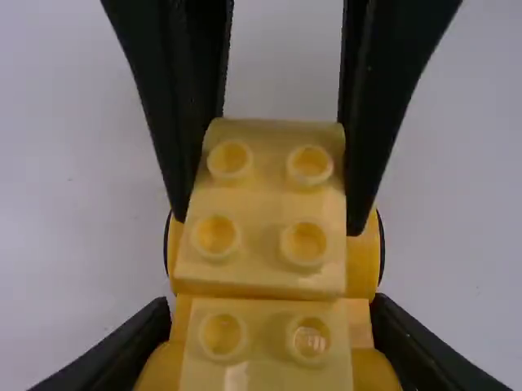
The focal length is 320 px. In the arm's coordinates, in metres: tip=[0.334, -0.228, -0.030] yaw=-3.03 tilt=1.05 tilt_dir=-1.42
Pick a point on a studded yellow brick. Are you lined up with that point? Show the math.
Studded yellow brick: pixel (261, 208)
Where the gripper would land, going straight down: (269, 313)
Offset right in the image ≈ 0.001 m
Offset up in the image ≈ 0.011 m
Image right, in the arm's axes = (cos(yaw), sin(yaw)) = (cos(-3.03), sin(-3.03)) = (-0.994, -0.111)
Image up, in the arm's axes = (-sin(yaw), cos(yaw)) = (0.111, -0.994)
Move = offset right × image right + offset up × image up = 0.001 × (-0.994, -0.111) + 0.011 × (0.111, -0.994) = (0.000, -0.011) m
Target = tip + move = (0.334, -0.228) + (0.000, -0.011) = (0.334, -0.239) m
Distance to move = √(0.000² + (-0.011)²) = 0.011 m
Lined up (within 0.02 m)? 0.011 < 0.02, so yes
